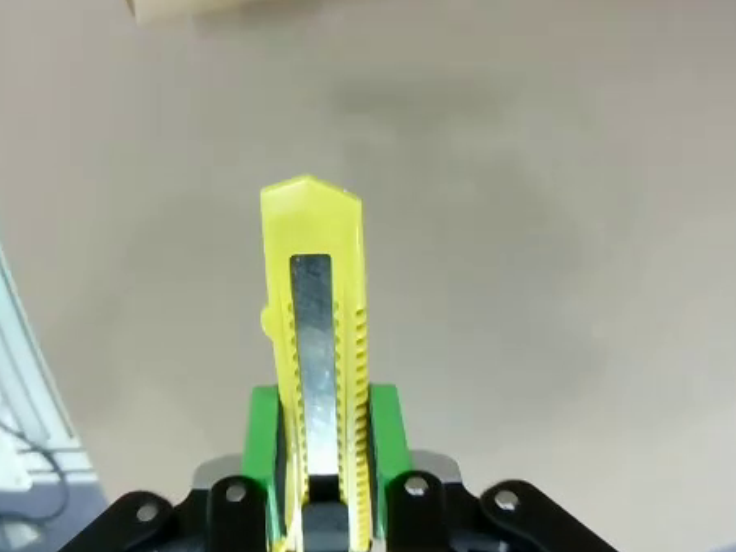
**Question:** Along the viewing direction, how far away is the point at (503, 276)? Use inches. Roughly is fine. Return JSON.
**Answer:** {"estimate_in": 13}

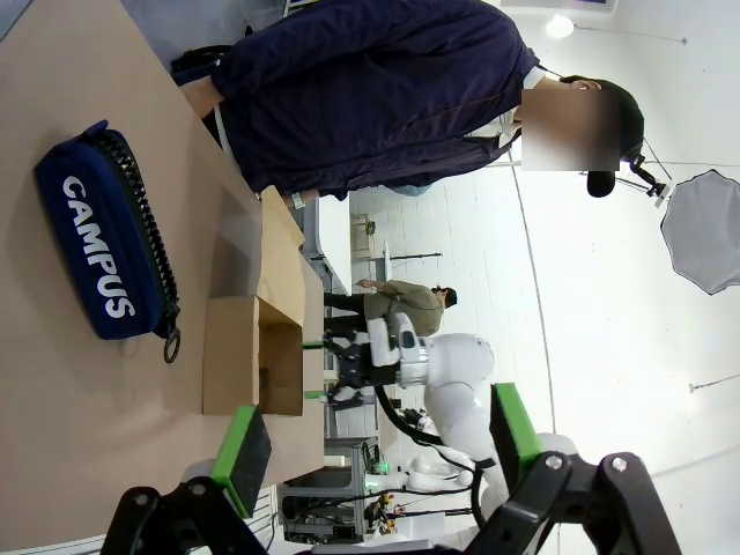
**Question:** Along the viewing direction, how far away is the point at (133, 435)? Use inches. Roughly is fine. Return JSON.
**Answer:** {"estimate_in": 16}

